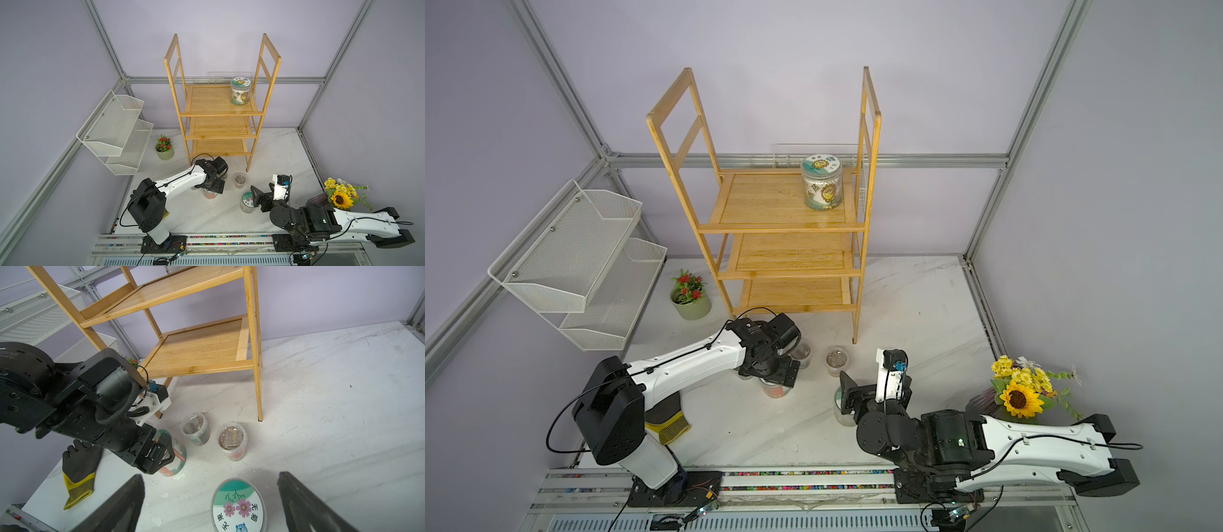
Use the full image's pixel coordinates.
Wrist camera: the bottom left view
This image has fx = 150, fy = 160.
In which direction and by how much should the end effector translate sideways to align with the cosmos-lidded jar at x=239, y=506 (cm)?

right: 4.4

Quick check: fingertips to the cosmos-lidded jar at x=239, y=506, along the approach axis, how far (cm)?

7.1

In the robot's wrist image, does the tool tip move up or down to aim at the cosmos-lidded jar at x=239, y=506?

down

